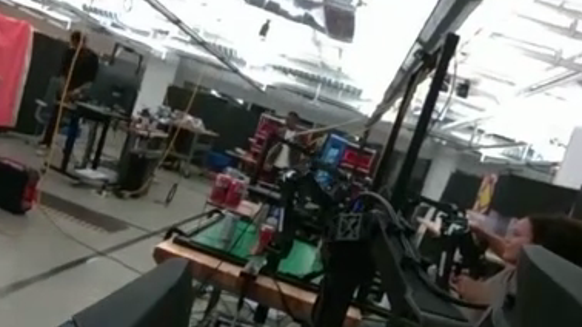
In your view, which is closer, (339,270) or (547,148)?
(339,270)

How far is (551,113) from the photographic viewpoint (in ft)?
16.915

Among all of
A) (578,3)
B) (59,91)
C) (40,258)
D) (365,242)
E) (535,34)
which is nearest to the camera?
(365,242)

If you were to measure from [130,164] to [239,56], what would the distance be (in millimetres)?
1813

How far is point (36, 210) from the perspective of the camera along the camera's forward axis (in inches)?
173.48

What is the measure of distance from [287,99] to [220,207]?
12.467ft

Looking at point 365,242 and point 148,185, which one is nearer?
point 365,242

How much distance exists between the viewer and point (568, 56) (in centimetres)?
489.3

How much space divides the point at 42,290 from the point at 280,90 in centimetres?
359.0

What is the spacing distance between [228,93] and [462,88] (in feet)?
8.675

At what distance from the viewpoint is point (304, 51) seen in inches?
225.60

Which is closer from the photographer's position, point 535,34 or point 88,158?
point 535,34

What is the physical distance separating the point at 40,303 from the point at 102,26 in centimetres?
382.8

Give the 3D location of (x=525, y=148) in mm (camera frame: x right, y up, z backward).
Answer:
(2433, 145, -5260)

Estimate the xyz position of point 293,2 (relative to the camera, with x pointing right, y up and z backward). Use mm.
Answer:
(18, 1742, -5537)

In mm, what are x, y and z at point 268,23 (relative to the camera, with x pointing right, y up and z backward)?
(-258, 1560, -5708)

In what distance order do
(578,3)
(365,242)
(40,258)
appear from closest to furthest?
(365,242)
(40,258)
(578,3)

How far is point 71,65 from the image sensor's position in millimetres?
5567

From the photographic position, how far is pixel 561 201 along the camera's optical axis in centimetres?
409.6

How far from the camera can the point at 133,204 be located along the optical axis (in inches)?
223.39

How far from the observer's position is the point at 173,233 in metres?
1.949

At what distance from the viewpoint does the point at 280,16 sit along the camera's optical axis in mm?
5622

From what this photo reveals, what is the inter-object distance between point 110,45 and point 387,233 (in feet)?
19.007
